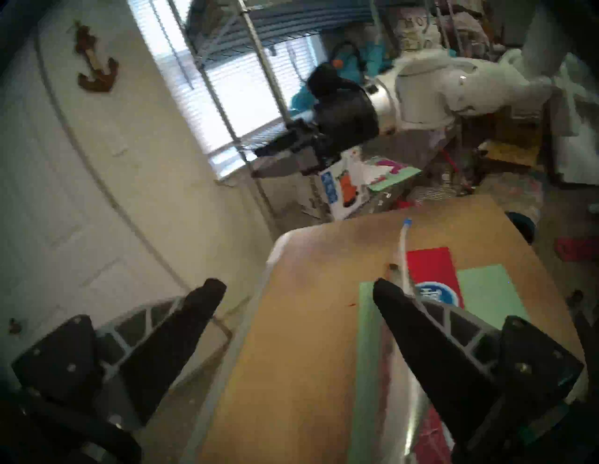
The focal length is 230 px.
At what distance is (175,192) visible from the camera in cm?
91.8

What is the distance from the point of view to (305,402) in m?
0.247

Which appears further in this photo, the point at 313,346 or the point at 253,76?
the point at 253,76

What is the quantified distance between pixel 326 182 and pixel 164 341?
0.756m

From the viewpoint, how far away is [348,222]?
53.8 cm

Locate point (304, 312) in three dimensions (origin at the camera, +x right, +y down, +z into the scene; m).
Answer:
(0.009, 0.133, 0.363)

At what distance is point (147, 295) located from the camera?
37.87 inches

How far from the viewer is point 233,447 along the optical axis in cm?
22.0

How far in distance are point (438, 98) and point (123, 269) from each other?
115.9 cm

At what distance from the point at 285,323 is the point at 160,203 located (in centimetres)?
81.4

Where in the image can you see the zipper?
(407, 222)

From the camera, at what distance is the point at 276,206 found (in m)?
1.219

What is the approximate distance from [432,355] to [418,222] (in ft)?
1.402

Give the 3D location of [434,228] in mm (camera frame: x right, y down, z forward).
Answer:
(255, -4, 412)

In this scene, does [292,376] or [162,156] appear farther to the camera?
[162,156]

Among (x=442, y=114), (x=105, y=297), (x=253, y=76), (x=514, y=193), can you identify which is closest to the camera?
(x=442, y=114)

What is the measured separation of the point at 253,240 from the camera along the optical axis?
3.892 ft

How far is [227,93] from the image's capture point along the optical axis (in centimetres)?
102.2

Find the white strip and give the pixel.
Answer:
(403,246)
